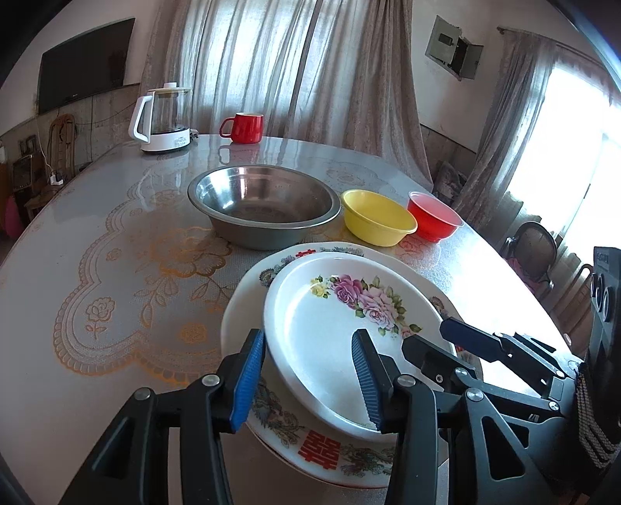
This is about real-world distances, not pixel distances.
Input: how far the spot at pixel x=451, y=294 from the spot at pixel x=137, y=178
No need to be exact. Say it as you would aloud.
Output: twenty-two inches
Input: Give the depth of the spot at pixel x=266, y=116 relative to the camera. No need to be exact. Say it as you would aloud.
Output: fifty-eight inches
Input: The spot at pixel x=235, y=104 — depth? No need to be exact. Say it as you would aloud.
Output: fifty-two inches
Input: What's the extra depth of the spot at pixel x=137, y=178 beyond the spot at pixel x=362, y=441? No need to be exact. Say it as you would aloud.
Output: nine inches
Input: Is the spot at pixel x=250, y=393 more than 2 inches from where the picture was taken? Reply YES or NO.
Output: YES
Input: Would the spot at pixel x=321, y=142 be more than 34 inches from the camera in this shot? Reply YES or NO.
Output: YES
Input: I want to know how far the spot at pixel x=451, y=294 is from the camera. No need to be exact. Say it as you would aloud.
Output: eleven inches
